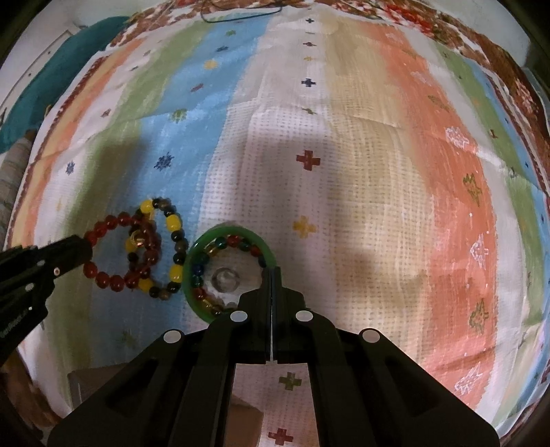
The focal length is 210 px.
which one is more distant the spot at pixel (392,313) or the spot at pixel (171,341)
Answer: The spot at pixel (392,313).
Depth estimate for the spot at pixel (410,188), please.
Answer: 15.2 centimetres.
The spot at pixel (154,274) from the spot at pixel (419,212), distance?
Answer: 22.6 centimetres.
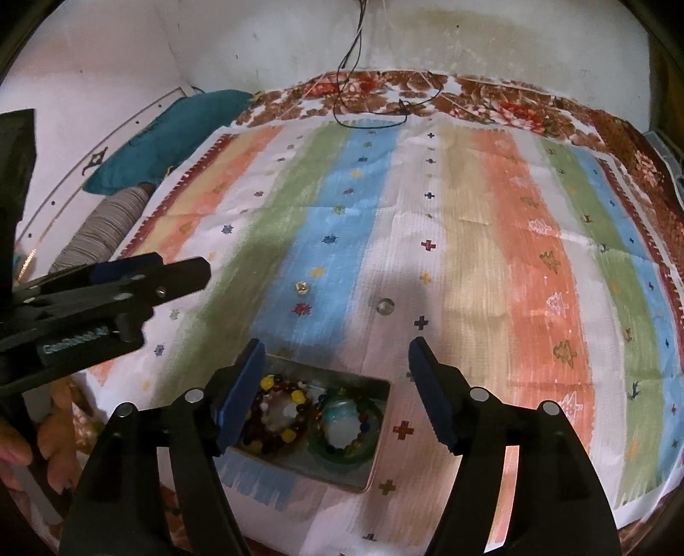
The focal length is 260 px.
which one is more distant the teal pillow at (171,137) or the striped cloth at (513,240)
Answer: The teal pillow.
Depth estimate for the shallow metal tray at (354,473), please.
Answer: 19.1 centimetres.
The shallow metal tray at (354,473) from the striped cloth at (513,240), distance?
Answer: 35.1 centimetres.
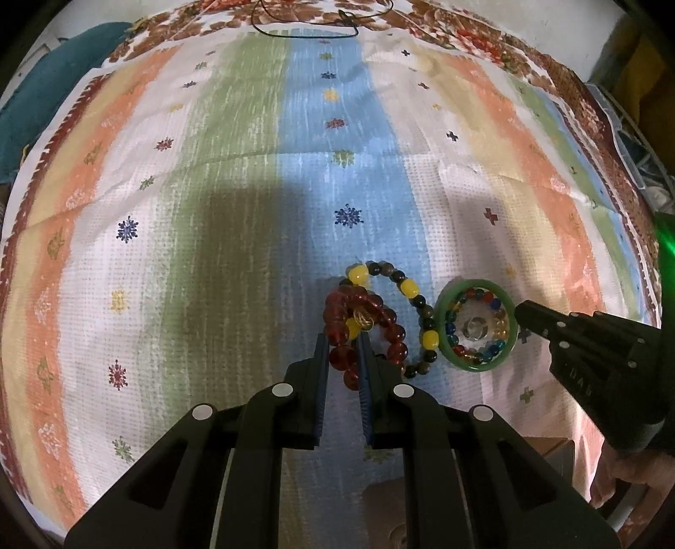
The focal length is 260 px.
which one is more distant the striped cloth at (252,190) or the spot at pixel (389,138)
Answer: The spot at pixel (389,138).
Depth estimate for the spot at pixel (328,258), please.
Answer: 18.4 centimetres.
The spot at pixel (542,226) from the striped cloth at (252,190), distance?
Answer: 30.5 centimetres.
